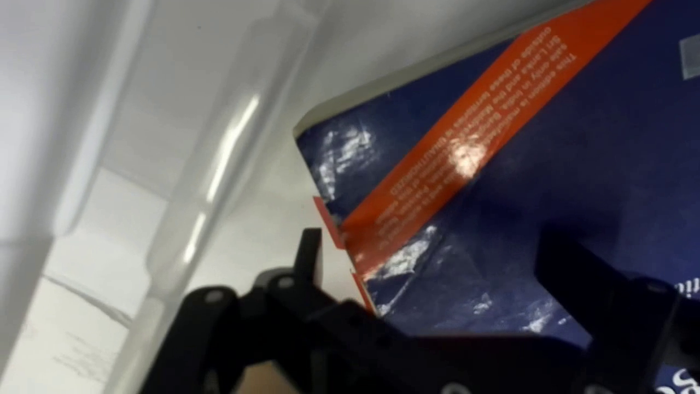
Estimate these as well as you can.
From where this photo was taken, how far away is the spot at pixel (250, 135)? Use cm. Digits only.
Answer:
19
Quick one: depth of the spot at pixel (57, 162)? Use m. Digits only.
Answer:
0.19
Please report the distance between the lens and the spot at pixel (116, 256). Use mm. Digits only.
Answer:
215
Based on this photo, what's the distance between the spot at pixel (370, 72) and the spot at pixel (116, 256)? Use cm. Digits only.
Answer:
16
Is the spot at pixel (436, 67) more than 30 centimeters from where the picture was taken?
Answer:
Nope.
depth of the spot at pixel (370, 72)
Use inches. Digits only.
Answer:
7
